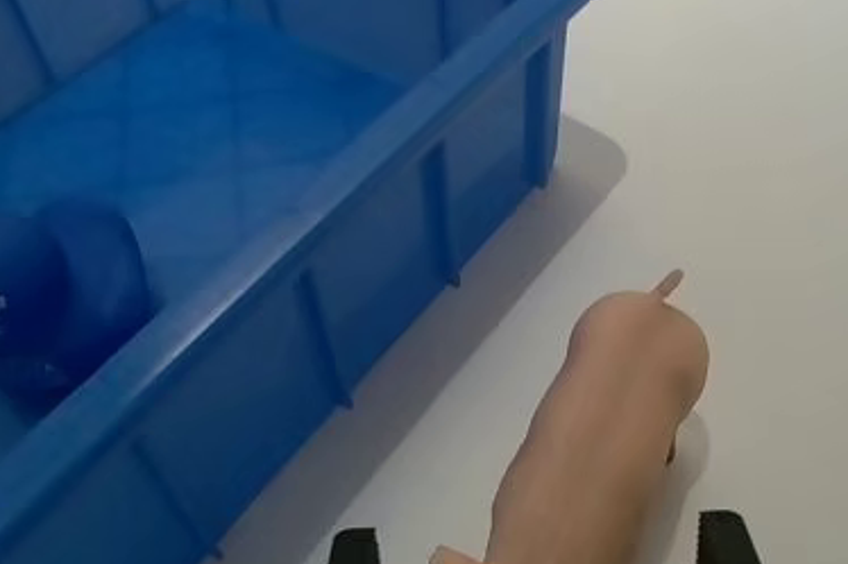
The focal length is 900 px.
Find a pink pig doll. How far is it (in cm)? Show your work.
Location: (590, 463)
Endpoints: (513, 458), (642, 538)
Span in the image = sqrt((642 - 513)**2 + (538 - 458)**2) = 152 px
Physical span ~ 2.9 cm
Distance = focal length * physical span / span in the image = 900 * 2.9 / 152 = 17.2 cm
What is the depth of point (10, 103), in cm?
27.9
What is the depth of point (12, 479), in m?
0.138
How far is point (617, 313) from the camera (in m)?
0.188
